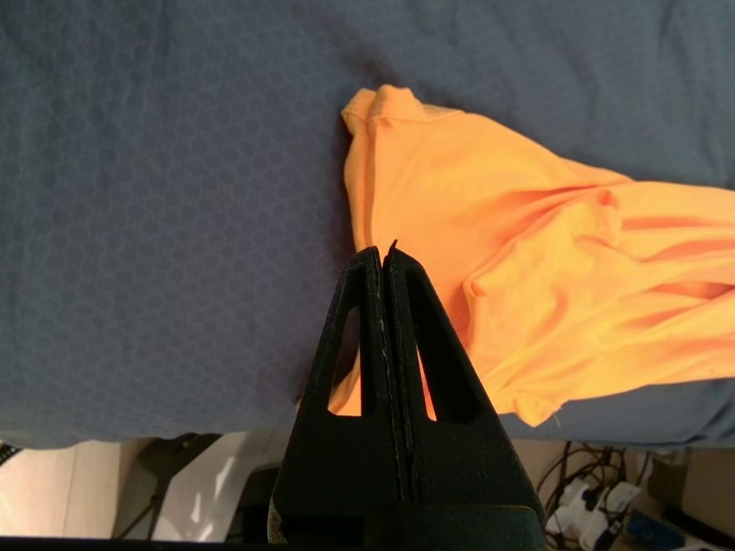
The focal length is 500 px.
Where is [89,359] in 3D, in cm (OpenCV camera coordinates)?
(-11.6, 3.5, 20.1)

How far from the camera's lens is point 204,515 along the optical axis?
56.3 cm

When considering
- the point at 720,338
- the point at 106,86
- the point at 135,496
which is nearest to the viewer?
the point at 106,86

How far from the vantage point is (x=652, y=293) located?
36.4 cm

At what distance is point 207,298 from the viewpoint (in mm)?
211

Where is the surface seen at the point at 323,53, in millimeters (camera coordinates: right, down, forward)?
(-20, -98, 221)

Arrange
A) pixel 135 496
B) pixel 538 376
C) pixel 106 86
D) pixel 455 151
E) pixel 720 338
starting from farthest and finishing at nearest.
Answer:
1. pixel 135 496
2. pixel 720 338
3. pixel 538 376
4. pixel 455 151
5. pixel 106 86

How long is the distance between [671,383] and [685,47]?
26.5 cm

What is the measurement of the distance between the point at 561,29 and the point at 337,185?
196 mm

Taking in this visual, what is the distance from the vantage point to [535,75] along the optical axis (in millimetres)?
305

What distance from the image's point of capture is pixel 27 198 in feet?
0.569

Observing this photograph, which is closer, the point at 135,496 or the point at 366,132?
the point at 366,132

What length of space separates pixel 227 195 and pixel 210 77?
0.047 m

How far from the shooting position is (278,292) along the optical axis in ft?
0.743

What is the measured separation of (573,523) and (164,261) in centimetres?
139.4

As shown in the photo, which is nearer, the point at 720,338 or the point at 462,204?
the point at 462,204

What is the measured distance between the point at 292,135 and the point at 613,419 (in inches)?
14.53

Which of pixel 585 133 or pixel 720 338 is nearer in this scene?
pixel 585 133

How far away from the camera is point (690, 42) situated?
0.372 metres

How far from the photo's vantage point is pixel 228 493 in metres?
0.573

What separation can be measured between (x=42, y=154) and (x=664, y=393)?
0.478m

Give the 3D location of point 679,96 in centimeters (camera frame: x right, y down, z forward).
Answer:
(22.2, -12.8, 37.0)

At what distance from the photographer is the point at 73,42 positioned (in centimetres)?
17.0
